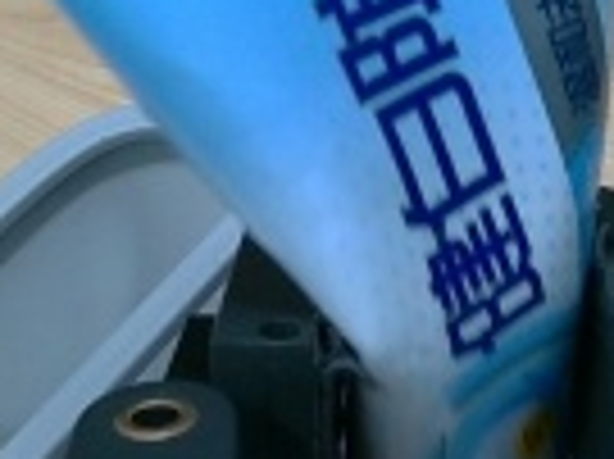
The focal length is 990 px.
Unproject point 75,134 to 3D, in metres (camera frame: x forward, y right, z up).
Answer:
(0.155, -0.035, 0.015)

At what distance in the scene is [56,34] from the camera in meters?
0.35

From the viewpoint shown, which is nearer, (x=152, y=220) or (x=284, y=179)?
(x=284, y=179)

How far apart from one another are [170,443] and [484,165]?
0.03m

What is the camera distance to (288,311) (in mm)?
82

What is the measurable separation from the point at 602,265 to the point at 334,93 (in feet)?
0.10

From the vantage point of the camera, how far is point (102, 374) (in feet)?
0.42

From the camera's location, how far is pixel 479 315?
0.08m

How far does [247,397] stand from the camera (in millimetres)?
78

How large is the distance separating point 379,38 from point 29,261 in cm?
9.6

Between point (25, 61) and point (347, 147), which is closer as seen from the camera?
point (347, 147)

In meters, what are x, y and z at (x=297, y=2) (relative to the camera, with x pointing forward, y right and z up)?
(0.071, -0.001, 0.016)

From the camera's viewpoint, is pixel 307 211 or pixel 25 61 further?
pixel 25 61

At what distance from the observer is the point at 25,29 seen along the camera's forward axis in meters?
0.35

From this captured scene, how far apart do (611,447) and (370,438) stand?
0.02m

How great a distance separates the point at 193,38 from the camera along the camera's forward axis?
0.07m

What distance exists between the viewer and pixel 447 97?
76 mm

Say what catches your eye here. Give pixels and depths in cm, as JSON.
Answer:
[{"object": "blue toothpaste tube", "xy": [320, 29], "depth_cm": 7.2}]
